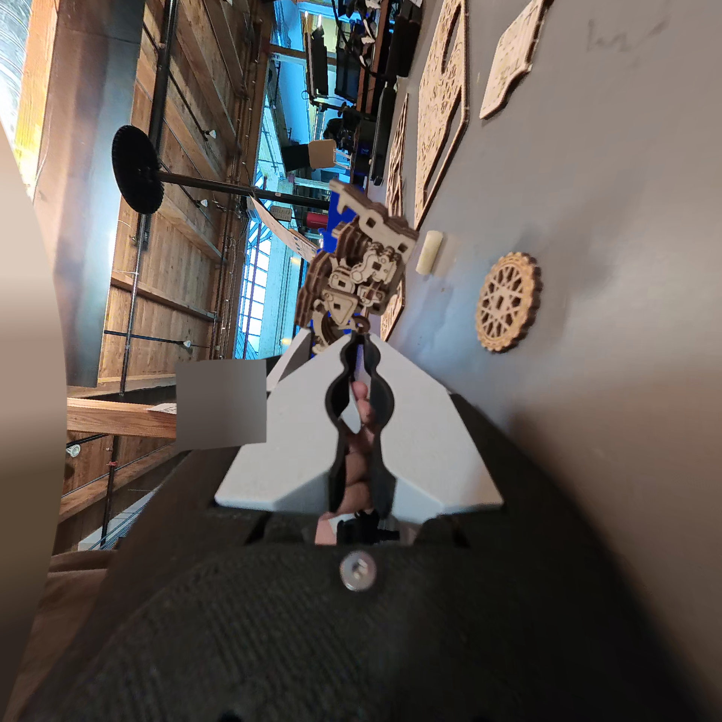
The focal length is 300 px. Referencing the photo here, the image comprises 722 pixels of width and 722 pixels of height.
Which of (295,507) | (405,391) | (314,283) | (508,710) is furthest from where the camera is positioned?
(314,283)

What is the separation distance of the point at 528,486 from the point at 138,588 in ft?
0.253

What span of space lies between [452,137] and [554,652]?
231 millimetres

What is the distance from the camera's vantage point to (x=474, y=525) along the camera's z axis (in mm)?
60

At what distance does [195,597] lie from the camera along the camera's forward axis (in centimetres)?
4.7

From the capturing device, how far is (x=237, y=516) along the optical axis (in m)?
0.062

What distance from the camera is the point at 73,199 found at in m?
2.146

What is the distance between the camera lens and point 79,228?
7.060ft

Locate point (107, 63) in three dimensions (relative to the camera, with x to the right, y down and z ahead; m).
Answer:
(-1.820, -2.136, 2.177)

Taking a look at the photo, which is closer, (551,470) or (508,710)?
(508,710)

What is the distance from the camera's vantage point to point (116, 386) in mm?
3423

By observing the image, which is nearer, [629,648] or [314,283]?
[629,648]

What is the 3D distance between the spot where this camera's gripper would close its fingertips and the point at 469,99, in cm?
14.0

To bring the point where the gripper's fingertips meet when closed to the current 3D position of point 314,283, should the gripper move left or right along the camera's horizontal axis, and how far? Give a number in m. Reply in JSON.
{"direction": "left", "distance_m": 0.022}

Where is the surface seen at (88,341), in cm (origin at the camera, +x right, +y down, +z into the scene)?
(-194.2, -14.1, 215.9)

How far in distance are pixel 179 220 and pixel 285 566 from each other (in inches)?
219.31

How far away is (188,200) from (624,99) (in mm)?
6152

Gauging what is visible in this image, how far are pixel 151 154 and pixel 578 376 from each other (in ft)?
7.542

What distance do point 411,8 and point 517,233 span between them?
0.423 meters

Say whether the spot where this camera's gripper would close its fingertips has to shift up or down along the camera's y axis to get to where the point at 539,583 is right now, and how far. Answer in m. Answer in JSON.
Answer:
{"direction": "down", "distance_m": 0.052}

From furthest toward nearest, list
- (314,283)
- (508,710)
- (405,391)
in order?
(314,283) → (405,391) → (508,710)

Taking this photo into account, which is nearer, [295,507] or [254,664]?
[254,664]

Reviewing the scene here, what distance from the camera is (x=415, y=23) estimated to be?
13.22 inches

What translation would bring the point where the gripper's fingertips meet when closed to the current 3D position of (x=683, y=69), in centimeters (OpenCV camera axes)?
(6.0, -4.0, -9.6)

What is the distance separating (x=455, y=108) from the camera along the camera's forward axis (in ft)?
0.600

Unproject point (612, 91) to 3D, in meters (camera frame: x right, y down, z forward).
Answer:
(0.060, -0.064, 0.072)

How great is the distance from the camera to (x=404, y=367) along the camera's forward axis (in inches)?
4.17
